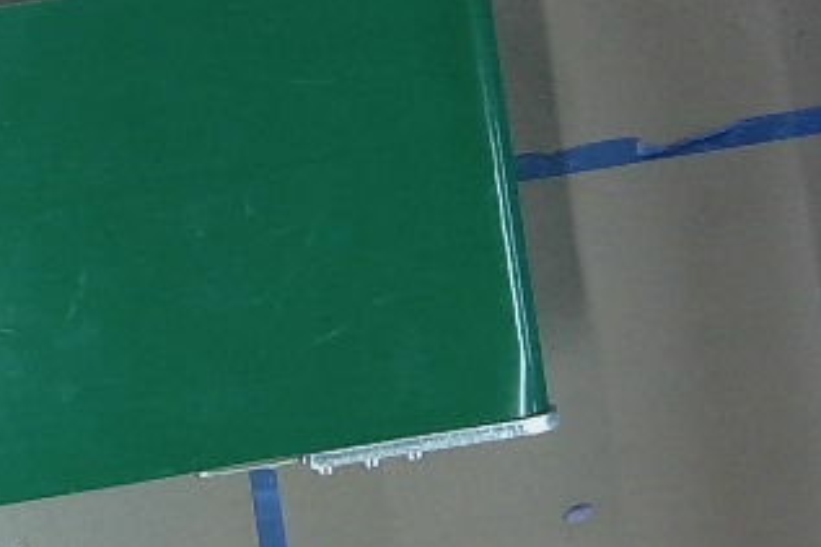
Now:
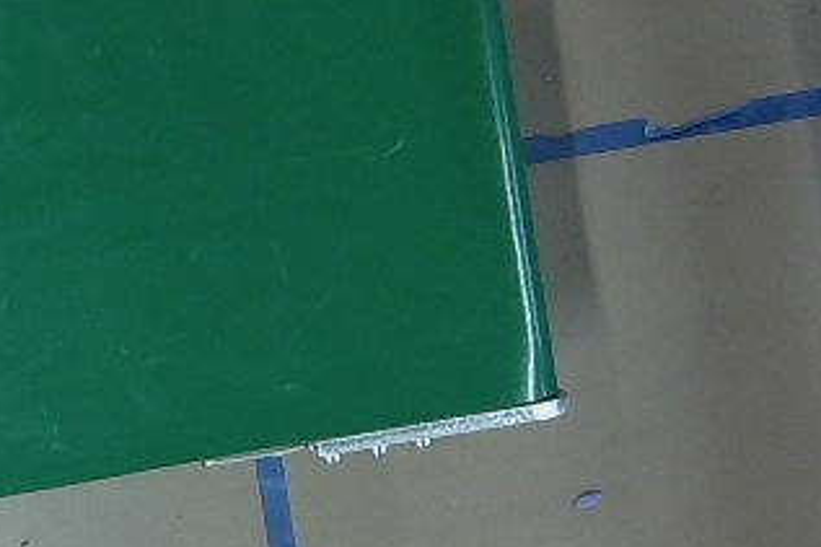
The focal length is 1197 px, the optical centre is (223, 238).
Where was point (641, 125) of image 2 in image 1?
[632, 144]
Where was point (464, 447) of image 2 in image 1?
[456, 460]
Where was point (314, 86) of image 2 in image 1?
[311, 104]
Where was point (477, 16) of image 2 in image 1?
[472, 36]
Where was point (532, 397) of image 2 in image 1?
[523, 412]
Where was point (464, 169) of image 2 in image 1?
[458, 187]
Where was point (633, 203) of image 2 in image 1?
[624, 220]
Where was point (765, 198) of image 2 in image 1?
[755, 216]
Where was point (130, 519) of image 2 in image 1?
[125, 530]
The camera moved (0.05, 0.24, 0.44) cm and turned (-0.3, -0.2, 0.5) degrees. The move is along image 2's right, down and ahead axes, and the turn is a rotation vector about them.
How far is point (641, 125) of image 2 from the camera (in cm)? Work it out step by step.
In image 1: (632, 144)
Lens distortion: small
Corrected for the turn = (632, 144) rotated by (0.3, 0.2, -0.5) degrees = (636, 134)
Disparity in y = 134 - 125 = 9 px, too small to triangulate
Depth ≈ 43.4 cm
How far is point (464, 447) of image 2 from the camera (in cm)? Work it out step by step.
In image 1: (456, 460)
Lens distortion: small
Corrected for the turn = (456, 460) rotated by (0.3, 0.2, -0.5) degrees = (462, 452)
Disparity in y = 452 - 447 = 5 px, too small to triangulate
Depth ≈ 43.9 cm
